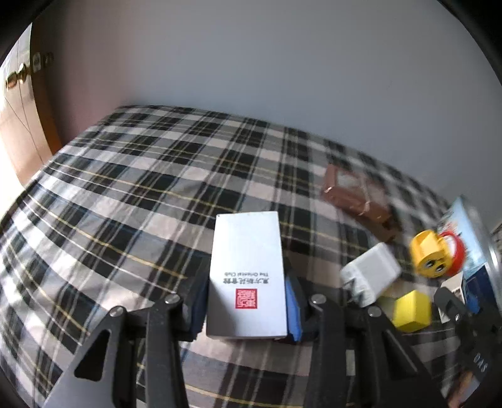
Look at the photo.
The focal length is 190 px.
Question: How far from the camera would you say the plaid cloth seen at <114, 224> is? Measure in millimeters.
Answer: Estimated at 135 mm.

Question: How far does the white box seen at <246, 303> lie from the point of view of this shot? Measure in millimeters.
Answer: 86 mm, roughly.

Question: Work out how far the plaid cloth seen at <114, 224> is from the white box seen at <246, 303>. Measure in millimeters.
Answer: Best guess: 127 mm.

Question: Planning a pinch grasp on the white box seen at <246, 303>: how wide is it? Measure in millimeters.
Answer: Around 38 mm, I'd say.

